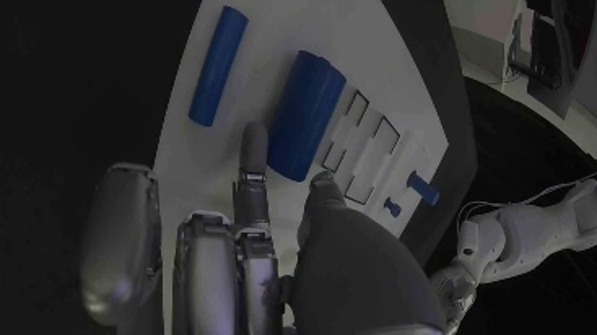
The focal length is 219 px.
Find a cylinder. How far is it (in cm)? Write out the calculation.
Location: (302, 112)
Endpoints: (277, 107), (326, 126)
Span in the image = sqrt((326 - 277)**2 + (126 - 107)**2) = 53 px
Real span ~ 3.0 cm
Distance = focal length * real span / span in the image = 219 * 3.0 / 53 = 12.4 cm
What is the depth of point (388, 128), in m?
0.176
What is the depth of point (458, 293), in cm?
31.0
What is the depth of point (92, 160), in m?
0.099
